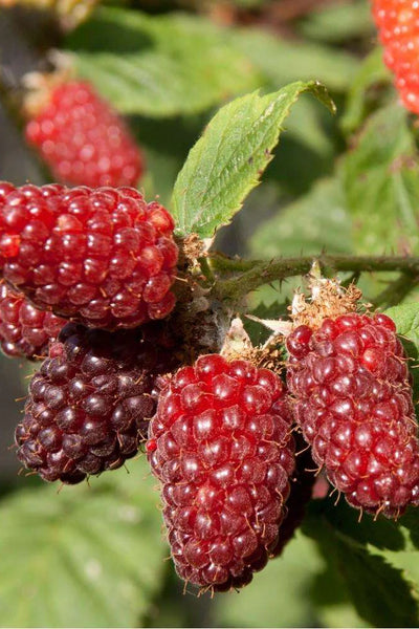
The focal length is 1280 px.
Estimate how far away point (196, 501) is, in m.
0.190
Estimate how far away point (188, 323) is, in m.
0.204
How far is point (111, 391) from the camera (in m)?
0.200
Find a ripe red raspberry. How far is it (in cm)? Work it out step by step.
Pixel: (222, 468)
Edges: (220, 589), (222, 359)
Apparent span = sqrt((222 - 220)**2 + (589 - 359)**2) = 230 px
Physical span ~ 3.5 cm
Distance from the camera = focal length * physical span / apparent span = 1280 * 3.5 / 230 = 19.5 cm
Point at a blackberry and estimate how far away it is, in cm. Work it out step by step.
Pixel: (90, 400)
Edges: (36, 470), (151, 327)
Apparent span = sqrt((151 - 36)**2 + (470 - 327)**2) = 184 px
Physical span ~ 2.9 cm
Distance from the camera = focal length * physical span / apparent span = 1280 * 2.9 / 184 = 20.2 cm
